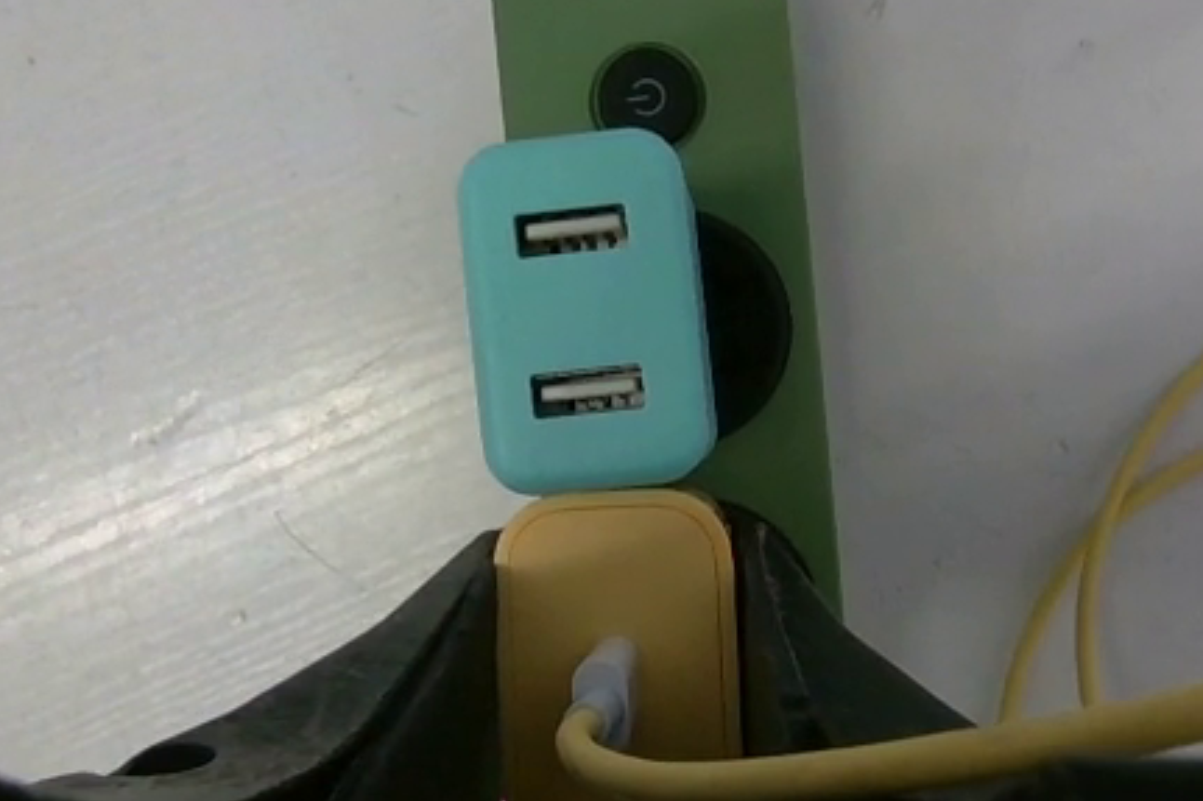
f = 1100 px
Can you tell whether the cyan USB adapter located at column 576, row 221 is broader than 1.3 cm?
yes
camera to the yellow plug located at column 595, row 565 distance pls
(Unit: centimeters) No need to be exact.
approximately 12 cm
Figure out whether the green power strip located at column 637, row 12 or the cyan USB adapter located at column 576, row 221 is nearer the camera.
the cyan USB adapter
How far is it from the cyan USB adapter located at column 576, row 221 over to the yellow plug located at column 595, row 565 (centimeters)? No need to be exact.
approximately 4 cm
